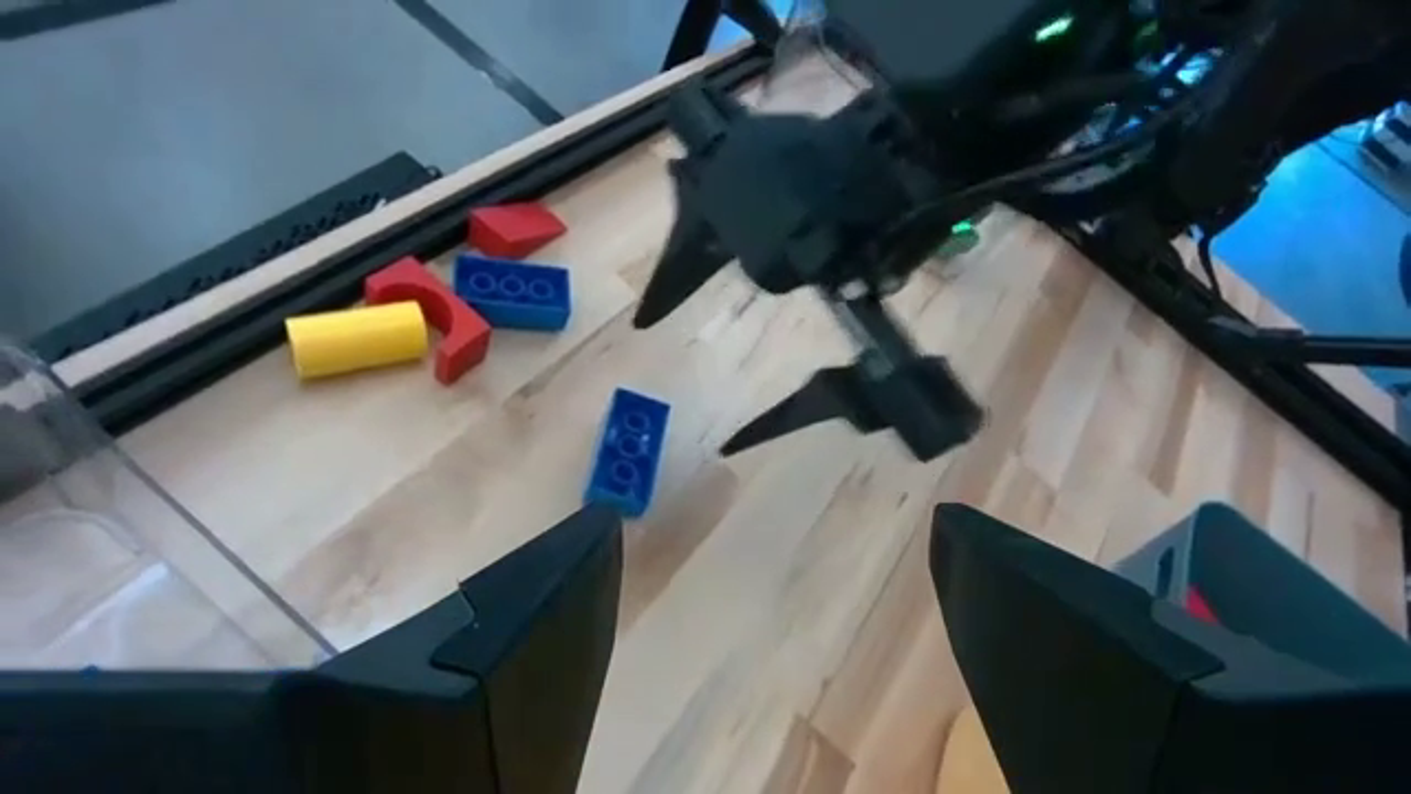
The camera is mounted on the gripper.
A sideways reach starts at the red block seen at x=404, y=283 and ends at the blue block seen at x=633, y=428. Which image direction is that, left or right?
right
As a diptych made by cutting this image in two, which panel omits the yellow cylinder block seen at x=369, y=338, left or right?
right
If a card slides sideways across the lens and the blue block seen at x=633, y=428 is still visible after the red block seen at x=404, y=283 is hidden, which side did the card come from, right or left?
left
